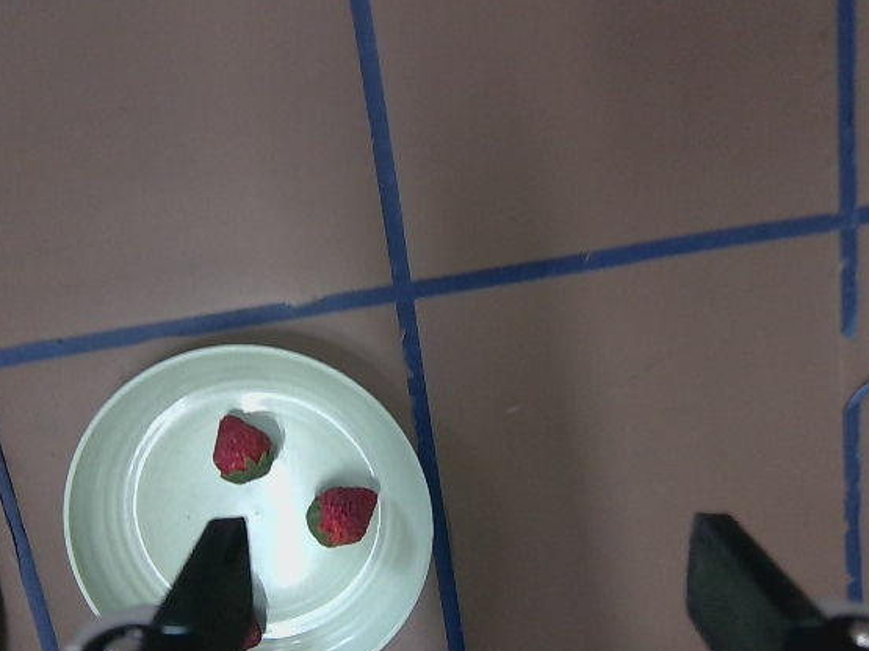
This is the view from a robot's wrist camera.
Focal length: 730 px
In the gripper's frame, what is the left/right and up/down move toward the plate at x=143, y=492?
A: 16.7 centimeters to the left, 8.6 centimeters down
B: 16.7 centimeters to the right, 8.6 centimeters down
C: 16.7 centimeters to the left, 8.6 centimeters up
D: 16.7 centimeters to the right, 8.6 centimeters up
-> A: 16.7 centimeters to the left, 8.6 centimeters down
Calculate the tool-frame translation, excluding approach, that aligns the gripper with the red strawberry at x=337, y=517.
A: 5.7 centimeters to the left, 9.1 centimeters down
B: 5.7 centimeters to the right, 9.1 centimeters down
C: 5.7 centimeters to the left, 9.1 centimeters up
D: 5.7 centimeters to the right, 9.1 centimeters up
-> A: 5.7 centimeters to the left, 9.1 centimeters down
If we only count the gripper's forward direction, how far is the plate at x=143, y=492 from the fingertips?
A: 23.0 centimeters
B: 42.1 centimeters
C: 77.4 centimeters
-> A: 23.0 centimeters
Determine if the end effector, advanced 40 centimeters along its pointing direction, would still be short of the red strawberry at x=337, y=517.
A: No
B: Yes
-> A: No
